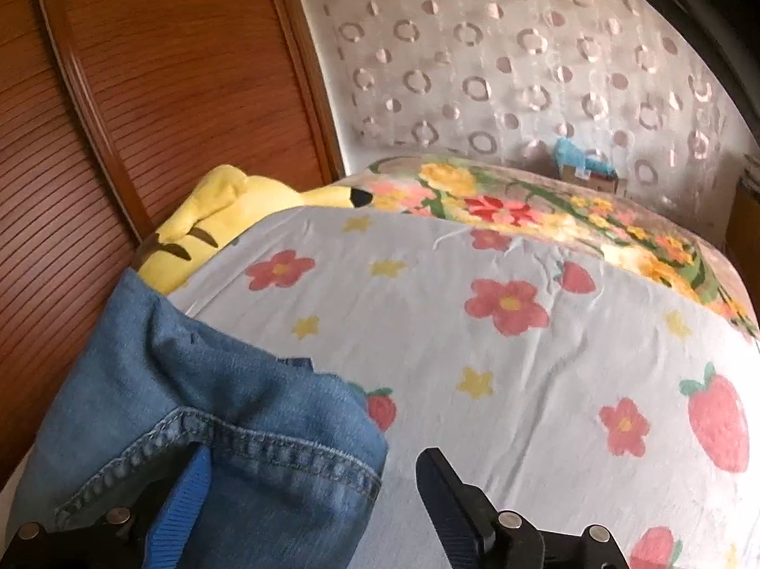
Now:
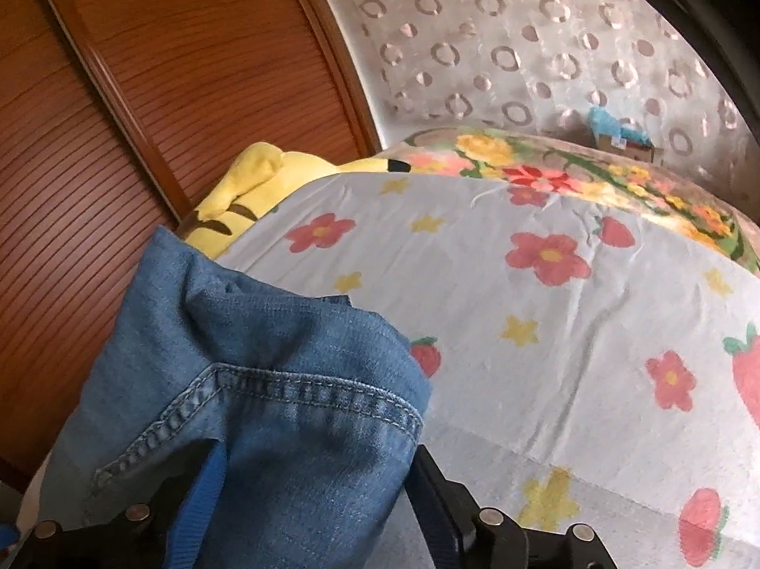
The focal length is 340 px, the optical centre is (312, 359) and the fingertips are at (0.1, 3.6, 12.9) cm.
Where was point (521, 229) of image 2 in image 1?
[481, 275]
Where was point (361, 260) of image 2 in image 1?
[319, 303]
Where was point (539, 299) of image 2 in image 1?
[496, 350]
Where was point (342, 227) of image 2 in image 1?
[302, 266]
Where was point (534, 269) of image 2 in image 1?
[492, 318]
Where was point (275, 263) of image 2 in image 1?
[233, 301]
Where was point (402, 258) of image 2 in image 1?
[361, 304]
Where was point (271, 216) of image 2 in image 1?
[231, 249]
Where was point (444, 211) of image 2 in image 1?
[405, 253]
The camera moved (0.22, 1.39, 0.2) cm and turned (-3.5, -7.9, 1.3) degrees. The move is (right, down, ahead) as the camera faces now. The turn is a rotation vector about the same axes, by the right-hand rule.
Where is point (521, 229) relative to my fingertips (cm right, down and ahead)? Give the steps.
In image 1: (481, 275)
Lens distortion: too large to triangulate
Depth ≈ 17.6 cm
Right of the camera ≈ 13.4 cm
Down from the camera ≈ -8.3 cm
Offset = (right, down, depth) − fingertips = (13.4, -8.3, 17.6) − (0.1, 3.6, 12.9) = (13.3, -11.9, 4.7) cm
Would closing now pinch that exact spot? no
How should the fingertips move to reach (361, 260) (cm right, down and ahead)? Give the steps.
In image 1: (319, 303)
Lens distortion: too large to triangulate
Depth ≈ 20.8 cm
Right of the camera ≈ 3.1 cm
Down from the camera ≈ -6.3 cm
Offset = (right, down, depth) − fingertips = (3.1, -6.3, 20.8) − (0.1, 3.6, 12.9) = (3.0, -9.9, 7.9) cm
Would closing now pinch that exact spot? no
